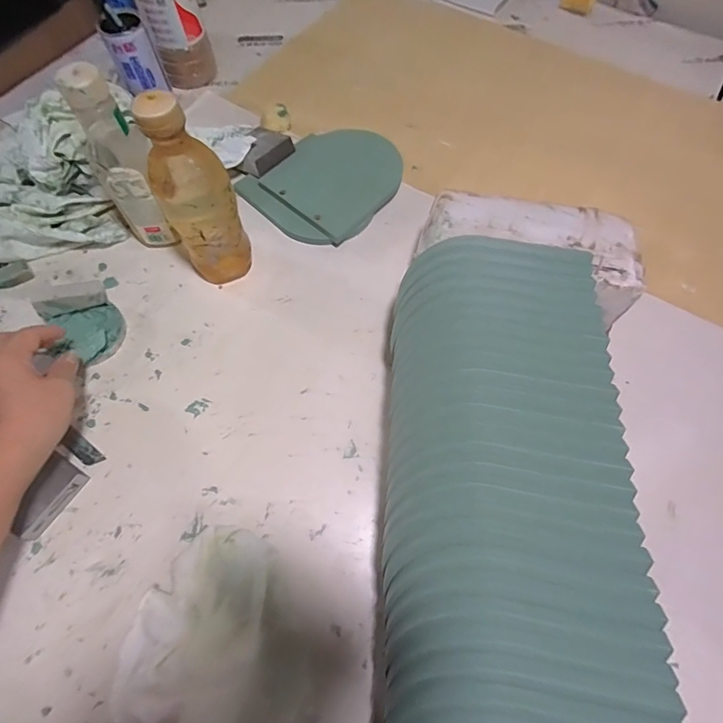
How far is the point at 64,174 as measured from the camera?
0.525 metres

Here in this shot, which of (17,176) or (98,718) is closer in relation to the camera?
(98,718)

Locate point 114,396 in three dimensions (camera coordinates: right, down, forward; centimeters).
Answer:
(-27.1, 3.9, 47.5)

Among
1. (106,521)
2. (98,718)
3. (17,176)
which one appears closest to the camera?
(98,718)

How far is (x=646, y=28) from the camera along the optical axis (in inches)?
31.80

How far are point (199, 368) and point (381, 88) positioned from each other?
0.535 meters

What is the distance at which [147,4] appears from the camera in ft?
2.044

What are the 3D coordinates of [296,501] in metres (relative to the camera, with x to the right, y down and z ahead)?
(-0.064, 0.138, 0.429)

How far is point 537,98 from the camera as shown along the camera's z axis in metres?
0.713

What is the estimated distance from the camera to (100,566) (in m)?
0.404

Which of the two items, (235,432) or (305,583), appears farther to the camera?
(235,432)

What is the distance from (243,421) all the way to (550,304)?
0.324m

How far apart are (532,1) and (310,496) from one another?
101.0 centimetres

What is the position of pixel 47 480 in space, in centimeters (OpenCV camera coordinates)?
(-29.7, 11.3, 41.1)

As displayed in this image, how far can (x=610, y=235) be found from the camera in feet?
1.456

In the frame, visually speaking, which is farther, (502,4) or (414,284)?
(502,4)

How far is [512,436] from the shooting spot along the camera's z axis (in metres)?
0.337

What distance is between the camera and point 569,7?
2.639ft

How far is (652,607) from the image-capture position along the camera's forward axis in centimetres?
28.8

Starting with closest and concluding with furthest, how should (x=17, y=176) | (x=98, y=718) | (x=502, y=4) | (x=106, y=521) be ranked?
1. (x=98, y=718)
2. (x=106, y=521)
3. (x=17, y=176)
4. (x=502, y=4)

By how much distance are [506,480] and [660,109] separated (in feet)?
2.332

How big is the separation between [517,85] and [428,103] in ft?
0.520

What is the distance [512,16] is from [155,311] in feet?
2.814
